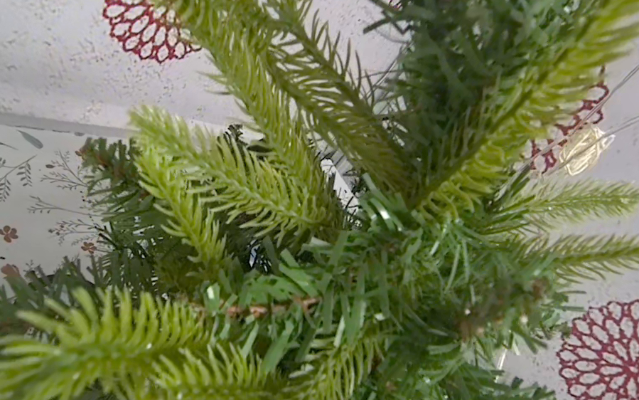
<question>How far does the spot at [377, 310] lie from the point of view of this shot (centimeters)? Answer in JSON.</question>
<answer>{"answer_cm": 14.3}</answer>
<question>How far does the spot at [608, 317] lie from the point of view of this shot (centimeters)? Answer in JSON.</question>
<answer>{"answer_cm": 72.0}</answer>
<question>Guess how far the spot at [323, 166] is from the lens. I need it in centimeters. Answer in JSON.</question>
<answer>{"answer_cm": 17.3}</answer>
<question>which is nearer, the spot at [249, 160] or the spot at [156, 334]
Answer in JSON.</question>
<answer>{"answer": "spot at [156, 334]"}</answer>
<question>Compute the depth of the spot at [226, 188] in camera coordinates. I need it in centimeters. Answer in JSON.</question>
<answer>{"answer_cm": 14.1}</answer>
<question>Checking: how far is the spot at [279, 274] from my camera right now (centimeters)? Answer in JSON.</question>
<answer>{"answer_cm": 13.7}</answer>
